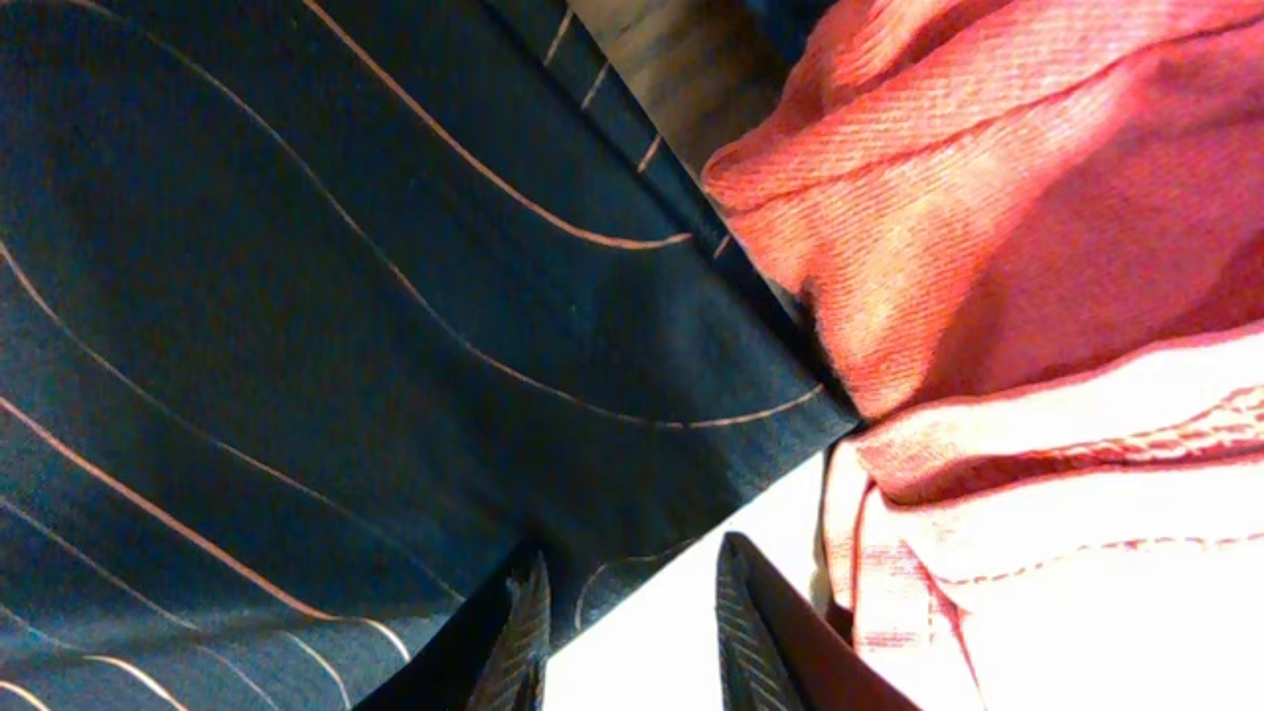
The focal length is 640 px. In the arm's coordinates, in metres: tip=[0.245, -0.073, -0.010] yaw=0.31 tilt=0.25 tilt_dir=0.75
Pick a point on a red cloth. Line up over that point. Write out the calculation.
Red cloth: at (990, 188)
Spot straight below the gripper: (615, 559)
Offset right in the image ≈ 0.028 m
Offset up in the image ≈ 0.059 m
Image right, in the arm's axes = (cos(yaw), sin(yaw)) = (cos(0.31), sin(0.31)) = (0.952, 0.305)
Image up, in the arm's axes = (-sin(yaw), cos(yaw)) = (-0.305, 0.952)
Move = offset right × image right + offset up × image up = 0.028 × (0.952, 0.305) + 0.059 × (-0.305, 0.952) = (0.009, 0.065) m
Target = tip + move = (0.245, -0.073) + (0.009, 0.065) = (0.254, -0.008) m
Length of the move = √(0.009² + 0.065²) = 0.066 m
Already lined up (within 0.02 m)? 0.066 ≥ 0.02, so no
